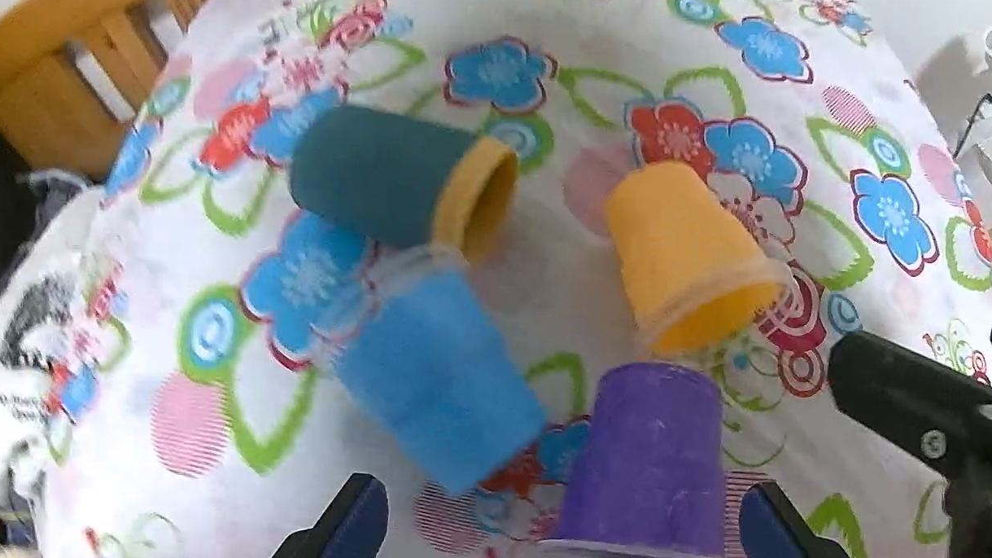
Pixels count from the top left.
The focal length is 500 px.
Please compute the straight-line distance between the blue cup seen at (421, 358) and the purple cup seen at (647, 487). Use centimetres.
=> About 8.7 cm.
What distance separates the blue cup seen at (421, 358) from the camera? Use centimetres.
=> About 16.7 cm.
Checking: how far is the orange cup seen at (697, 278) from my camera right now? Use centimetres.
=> About 17.7 cm.
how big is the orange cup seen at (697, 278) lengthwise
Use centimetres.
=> About 8.8 cm.
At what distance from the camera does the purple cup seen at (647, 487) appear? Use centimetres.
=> About 15.6 cm.
